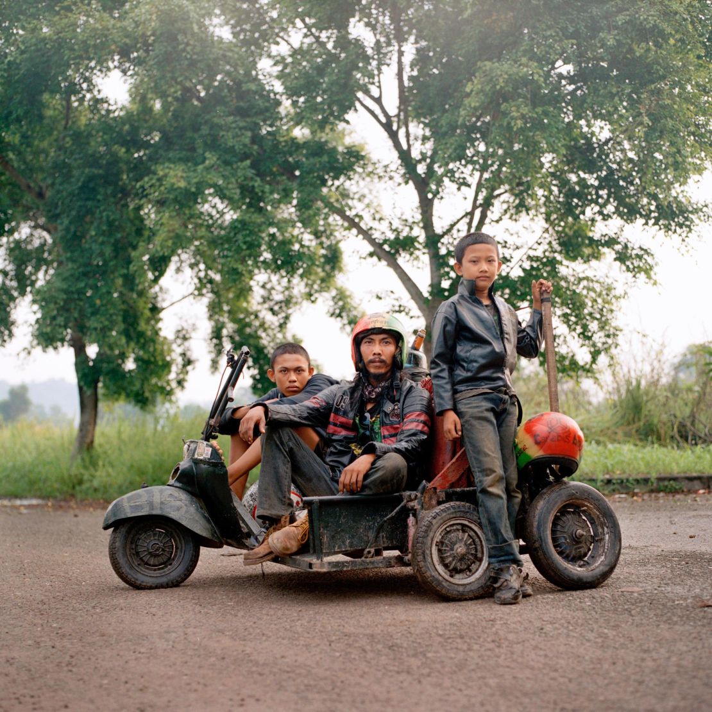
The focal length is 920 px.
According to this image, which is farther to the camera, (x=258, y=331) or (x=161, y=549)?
(x=258, y=331)

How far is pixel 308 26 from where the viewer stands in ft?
51.5

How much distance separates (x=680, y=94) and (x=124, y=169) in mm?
9535

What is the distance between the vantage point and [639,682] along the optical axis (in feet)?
10.8

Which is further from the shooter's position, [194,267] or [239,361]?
[194,267]

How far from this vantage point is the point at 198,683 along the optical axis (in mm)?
3531

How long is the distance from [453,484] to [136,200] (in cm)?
1253

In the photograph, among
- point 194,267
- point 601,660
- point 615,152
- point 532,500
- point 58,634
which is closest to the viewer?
point 601,660

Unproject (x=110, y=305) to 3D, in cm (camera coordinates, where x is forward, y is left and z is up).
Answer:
(1543, 412, 85)

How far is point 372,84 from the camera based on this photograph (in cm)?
1619

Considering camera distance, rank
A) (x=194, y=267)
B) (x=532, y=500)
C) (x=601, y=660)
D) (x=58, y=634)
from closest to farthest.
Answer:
(x=601, y=660), (x=58, y=634), (x=532, y=500), (x=194, y=267)

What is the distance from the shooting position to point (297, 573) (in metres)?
6.71

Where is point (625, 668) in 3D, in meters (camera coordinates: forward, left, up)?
(3.48, -1.02, -1.18)

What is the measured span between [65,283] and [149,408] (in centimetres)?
298

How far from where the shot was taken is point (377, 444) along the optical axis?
530cm

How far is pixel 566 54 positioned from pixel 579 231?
281 centimetres

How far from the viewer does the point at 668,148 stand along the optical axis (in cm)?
1300

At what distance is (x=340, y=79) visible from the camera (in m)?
15.1

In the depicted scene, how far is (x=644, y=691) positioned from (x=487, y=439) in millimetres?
2104

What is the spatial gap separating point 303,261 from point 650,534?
8.42 m

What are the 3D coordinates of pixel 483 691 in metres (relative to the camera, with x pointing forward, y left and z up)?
(3.26, -0.45, -1.19)

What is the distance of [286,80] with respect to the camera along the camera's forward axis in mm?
15352

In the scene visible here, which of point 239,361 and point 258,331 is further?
point 258,331
